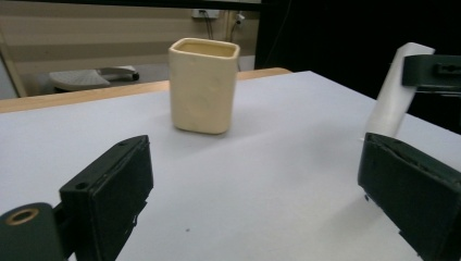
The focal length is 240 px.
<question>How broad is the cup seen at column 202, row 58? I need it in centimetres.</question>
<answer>7.8 cm</answer>
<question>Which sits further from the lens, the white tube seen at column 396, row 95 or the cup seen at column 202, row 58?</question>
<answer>The cup</answer>
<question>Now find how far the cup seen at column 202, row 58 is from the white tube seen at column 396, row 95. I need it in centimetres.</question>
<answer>18.9 cm</answer>
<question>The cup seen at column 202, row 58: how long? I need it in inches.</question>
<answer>5.1 in</answer>
